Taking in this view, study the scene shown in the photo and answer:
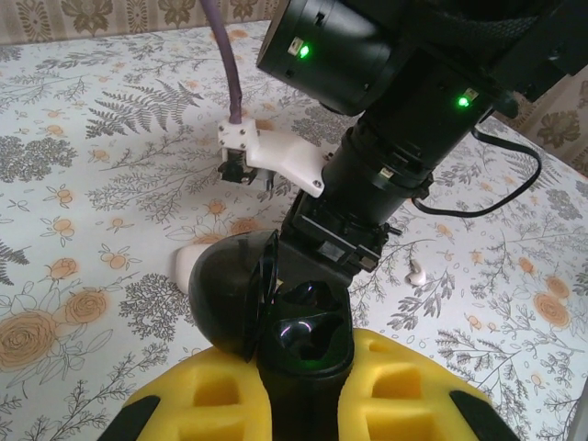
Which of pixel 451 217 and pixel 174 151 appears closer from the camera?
pixel 174 151

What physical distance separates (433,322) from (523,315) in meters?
0.111

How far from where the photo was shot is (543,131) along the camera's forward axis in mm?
670

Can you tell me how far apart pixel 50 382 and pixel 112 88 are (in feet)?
1.143

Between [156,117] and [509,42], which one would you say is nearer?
[509,42]

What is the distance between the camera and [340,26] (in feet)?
0.524

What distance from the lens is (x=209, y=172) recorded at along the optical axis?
388 mm

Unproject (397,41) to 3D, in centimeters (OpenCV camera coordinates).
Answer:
(4.7, -8.5, 16.8)

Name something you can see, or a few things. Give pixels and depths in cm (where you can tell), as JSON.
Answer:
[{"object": "purple cable", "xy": [230, 64]}, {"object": "black charging case", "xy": [312, 335], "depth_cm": 8.3}]

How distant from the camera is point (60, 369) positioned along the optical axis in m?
0.236

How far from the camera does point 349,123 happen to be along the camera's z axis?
20.60 inches

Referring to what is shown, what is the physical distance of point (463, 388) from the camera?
6.2 cm

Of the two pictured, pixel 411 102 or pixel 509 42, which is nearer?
pixel 509 42

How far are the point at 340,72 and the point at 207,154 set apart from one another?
0.265 metres

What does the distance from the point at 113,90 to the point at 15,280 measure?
0.883 ft

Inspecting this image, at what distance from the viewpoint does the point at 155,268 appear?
300mm

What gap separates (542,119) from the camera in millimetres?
663

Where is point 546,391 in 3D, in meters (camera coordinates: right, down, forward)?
(0.221, 0.152, 0.315)
